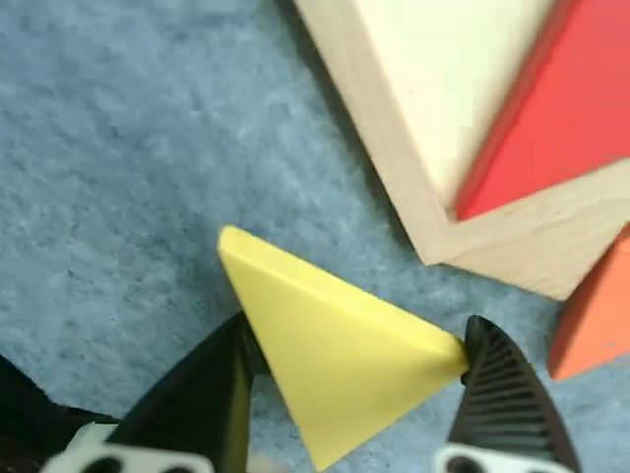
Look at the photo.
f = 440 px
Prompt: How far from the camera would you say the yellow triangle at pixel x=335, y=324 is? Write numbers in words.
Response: Four inches.

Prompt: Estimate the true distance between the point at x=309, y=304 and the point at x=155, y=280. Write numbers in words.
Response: Two inches.

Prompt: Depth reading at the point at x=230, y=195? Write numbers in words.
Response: Five inches.

